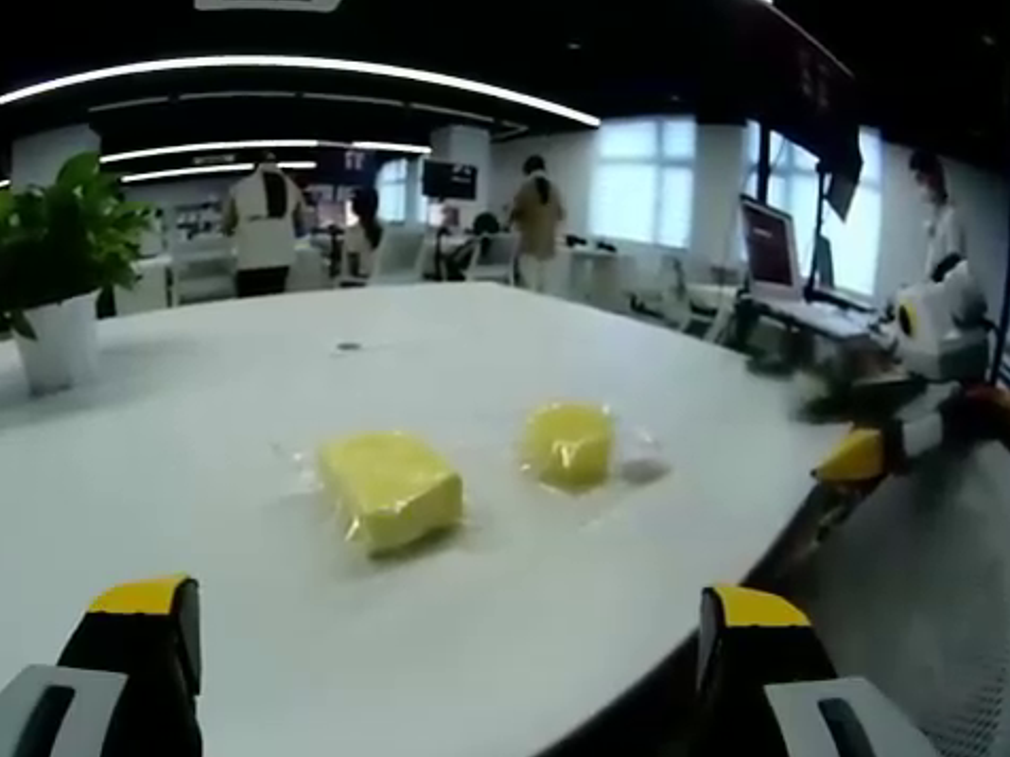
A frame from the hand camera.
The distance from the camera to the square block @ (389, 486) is 26.8cm.
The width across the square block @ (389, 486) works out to 7.7cm.
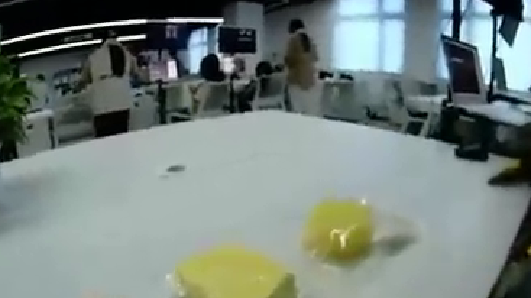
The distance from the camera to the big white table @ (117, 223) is 38.5cm.
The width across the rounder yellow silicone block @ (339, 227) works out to 7.9cm.
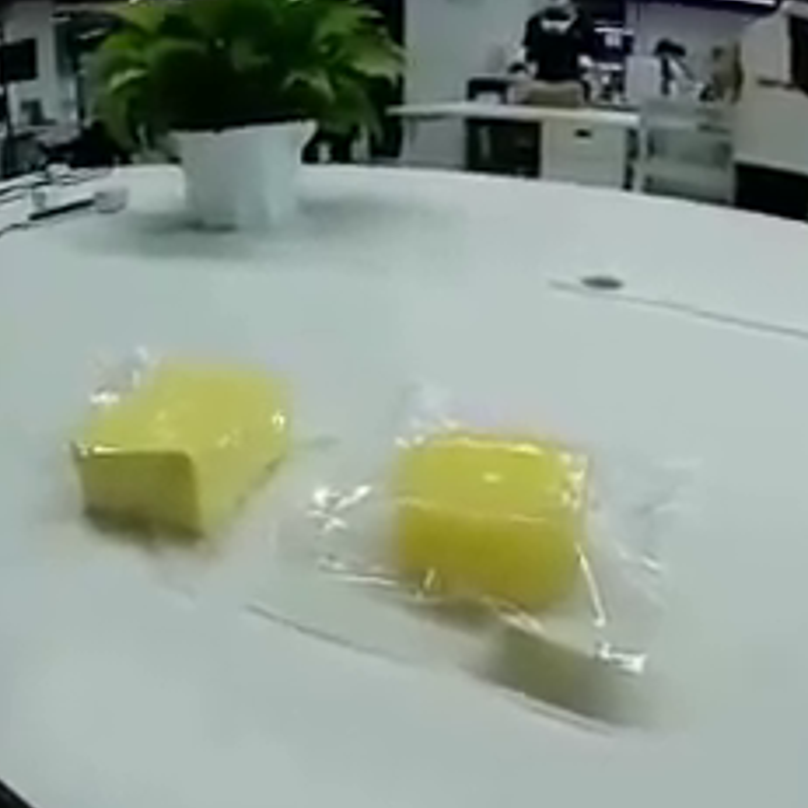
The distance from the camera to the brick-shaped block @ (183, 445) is 30.5cm.
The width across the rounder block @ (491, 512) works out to 7.2cm.
